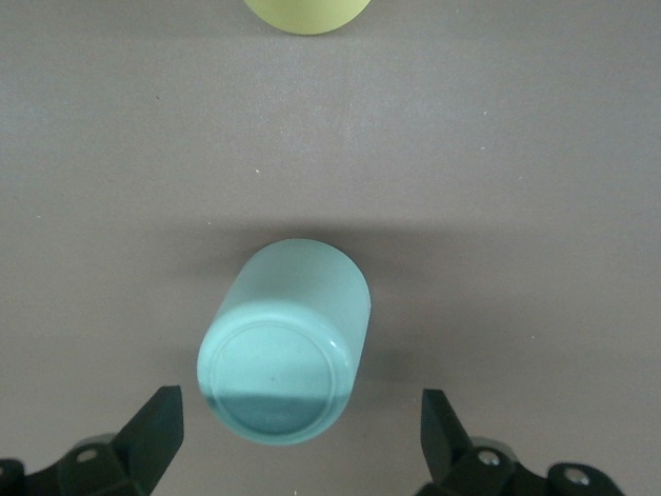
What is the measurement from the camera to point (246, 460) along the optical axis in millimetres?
240

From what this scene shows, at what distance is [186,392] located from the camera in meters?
0.234

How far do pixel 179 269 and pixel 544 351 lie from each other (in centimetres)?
20.5

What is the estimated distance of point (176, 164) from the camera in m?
0.212

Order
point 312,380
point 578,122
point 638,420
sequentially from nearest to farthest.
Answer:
point 312,380 < point 578,122 < point 638,420

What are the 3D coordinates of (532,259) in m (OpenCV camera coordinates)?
(0.106, 0.006, 0.213)

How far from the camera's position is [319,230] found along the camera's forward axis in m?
0.215

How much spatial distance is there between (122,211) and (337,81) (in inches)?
5.16

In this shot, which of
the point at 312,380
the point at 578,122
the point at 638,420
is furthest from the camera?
the point at 638,420

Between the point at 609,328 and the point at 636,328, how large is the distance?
14 mm

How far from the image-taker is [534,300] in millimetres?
216

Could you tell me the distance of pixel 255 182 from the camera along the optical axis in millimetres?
212

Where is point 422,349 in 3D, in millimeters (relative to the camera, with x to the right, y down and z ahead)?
(51, 56, 224)

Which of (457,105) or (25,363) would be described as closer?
(457,105)

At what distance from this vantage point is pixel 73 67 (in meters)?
0.205

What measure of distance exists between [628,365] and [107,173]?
30.0cm

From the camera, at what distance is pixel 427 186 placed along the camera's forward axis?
0.684 feet

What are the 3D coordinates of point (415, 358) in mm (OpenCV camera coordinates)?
(47, 61, 225)

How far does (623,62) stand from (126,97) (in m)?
0.246

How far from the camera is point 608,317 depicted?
21.6cm

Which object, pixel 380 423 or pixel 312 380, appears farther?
pixel 380 423

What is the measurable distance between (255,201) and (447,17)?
0.427ft

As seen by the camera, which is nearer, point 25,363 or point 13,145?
point 13,145
